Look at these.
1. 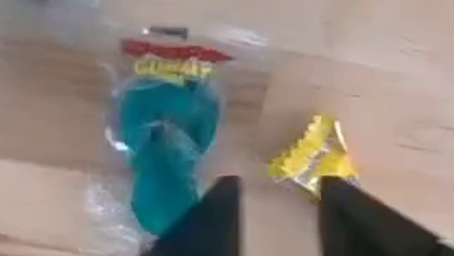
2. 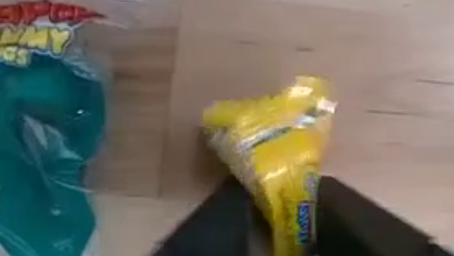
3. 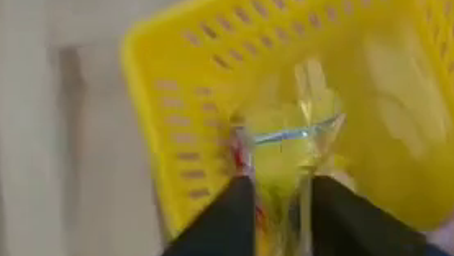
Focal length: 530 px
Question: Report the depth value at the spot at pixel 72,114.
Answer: I'd say 26.5 cm.

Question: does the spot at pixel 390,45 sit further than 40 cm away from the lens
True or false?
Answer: false

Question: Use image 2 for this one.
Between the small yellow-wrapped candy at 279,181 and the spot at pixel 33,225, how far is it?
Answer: My estimate is 4.6 cm.

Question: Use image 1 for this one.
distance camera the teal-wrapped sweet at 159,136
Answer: Roughly 12.5 cm.

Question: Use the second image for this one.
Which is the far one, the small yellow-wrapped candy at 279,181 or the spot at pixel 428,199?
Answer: The spot at pixel 428,199 is further away.

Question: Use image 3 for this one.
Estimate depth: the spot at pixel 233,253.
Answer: That's 7.2 cm.

